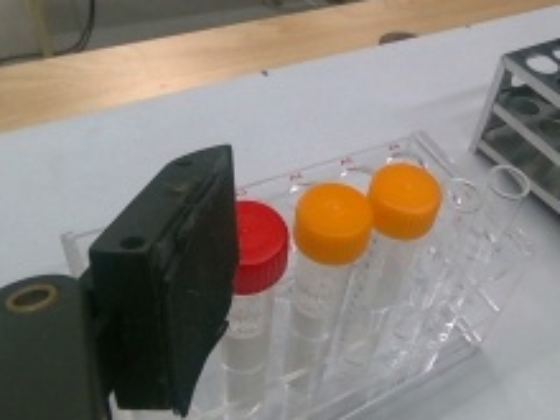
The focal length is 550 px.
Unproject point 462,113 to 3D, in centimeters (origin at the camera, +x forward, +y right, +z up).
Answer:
(37.9, 13.0, 6.9)

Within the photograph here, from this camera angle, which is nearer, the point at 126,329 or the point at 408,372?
the point at 126,329

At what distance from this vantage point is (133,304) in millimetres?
70

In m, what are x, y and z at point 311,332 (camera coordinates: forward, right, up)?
(0.178, 0.011, -0.039)

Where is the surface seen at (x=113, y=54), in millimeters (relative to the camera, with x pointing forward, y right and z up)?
(439, -127, 120)

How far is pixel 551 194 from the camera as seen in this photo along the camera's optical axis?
0.30 metres

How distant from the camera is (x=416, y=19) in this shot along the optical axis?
0.51 m

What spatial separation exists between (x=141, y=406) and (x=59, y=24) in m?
1.82

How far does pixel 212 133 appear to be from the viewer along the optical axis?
1.152 ft

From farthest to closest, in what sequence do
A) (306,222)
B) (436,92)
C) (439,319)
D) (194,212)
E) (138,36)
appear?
(138,36)
(436,92)
(439,319)
(306,222)
(194,212)

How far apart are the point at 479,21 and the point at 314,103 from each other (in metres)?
0.25

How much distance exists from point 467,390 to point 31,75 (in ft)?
1.18

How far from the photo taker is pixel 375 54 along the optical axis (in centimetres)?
42.5

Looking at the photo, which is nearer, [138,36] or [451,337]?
[451,337]

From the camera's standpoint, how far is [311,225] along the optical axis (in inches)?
5.65

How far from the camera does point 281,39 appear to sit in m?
0.47

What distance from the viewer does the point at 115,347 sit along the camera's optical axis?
2.81 inches

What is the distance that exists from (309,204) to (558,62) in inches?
8.96

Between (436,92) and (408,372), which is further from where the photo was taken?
(436,92)

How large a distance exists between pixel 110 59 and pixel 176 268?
0.40 metres

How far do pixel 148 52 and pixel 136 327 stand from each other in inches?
16.08

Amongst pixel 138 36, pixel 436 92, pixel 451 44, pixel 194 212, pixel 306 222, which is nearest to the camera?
pixel 194 212

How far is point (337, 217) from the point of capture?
14.5 centimetres
